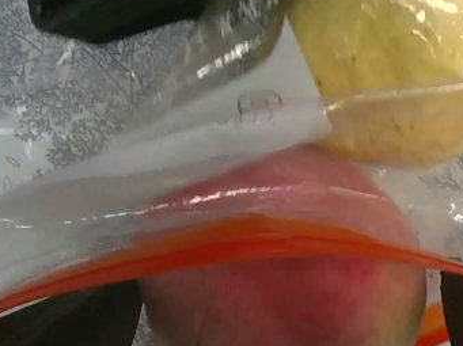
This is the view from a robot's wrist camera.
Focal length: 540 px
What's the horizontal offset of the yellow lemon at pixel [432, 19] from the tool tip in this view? Right 0.03 meters
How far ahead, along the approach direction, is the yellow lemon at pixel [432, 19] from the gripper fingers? 0.03 meters
